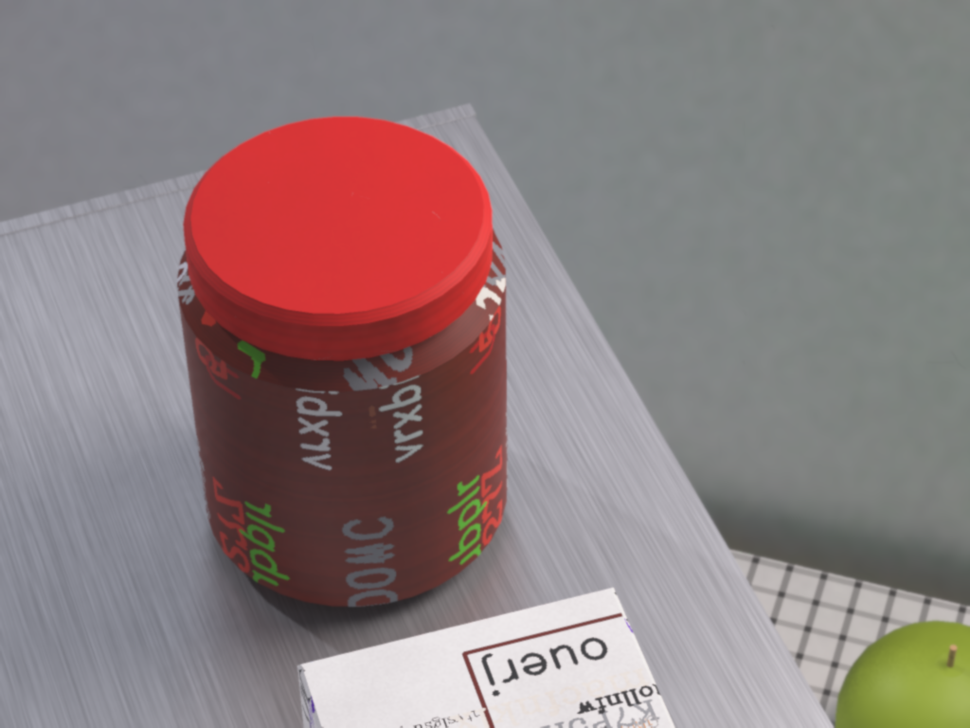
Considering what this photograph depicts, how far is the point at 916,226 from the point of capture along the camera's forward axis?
94.1cm

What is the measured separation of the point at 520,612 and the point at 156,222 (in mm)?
240

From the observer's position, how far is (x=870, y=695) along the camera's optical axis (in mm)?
939

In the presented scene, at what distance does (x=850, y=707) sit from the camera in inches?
37.25

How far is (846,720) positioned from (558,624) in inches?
16.22

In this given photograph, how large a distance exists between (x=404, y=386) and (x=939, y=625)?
0.41 metres

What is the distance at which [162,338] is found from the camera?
0.72 metres

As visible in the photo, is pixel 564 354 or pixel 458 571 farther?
pixel 564 354

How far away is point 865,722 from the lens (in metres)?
0.94

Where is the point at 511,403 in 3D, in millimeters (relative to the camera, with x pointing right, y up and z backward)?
(7, -11, -704)

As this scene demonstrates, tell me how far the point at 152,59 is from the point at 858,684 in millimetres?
360

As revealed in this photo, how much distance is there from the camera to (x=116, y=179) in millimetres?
1059

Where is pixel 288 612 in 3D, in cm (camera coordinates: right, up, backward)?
(-5.0, -6.3, -65.4)

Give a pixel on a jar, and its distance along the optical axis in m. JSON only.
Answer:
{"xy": [347, 359], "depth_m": 0.589}

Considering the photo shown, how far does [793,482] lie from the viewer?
105.6 cm

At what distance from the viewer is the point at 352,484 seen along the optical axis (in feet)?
2.02
